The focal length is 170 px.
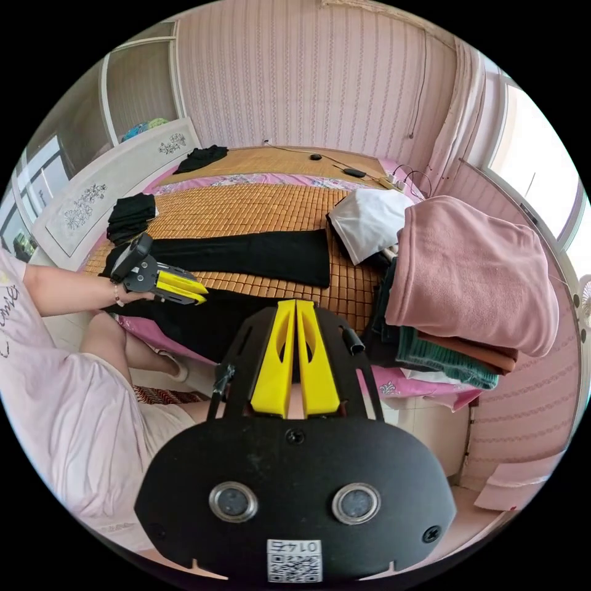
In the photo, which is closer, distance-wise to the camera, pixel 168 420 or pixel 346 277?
pixel 168 420

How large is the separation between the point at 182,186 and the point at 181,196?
0.720 ft

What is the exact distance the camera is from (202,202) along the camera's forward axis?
0.72 m

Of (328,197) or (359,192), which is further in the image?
(328,197)

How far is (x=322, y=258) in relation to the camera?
50.2 centimetres

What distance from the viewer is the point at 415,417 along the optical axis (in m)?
0.67

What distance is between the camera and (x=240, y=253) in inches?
20.16

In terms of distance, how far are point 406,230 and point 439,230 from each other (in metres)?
0.05

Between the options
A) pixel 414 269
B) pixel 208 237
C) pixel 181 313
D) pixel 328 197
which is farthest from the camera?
pixel 328 197

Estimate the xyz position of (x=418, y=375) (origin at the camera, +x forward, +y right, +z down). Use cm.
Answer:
(31.6, 28.4, 17.1)

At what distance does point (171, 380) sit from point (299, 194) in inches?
46.66

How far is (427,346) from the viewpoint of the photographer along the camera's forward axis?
223mm

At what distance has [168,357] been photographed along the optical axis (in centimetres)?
73.9

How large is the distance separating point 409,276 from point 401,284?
0.040 ft

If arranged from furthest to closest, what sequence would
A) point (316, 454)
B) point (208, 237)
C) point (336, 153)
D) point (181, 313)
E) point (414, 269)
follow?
point (336, 153)
point (208, 237)
point (181, 313)
point (414, 269)
point (316, 454)

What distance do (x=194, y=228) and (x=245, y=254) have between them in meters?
0.32

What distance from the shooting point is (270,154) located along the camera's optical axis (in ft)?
3.74

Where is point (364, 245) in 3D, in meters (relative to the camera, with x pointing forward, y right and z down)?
(0.448, 0.192, -0.155)

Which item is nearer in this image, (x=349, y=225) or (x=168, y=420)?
(x=168, y=420)

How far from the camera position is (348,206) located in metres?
0.48

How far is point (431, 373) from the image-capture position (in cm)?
30.8

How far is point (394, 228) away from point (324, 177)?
66.3cm

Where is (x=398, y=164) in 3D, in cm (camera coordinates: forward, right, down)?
(121.3, 102.5, -135.1)
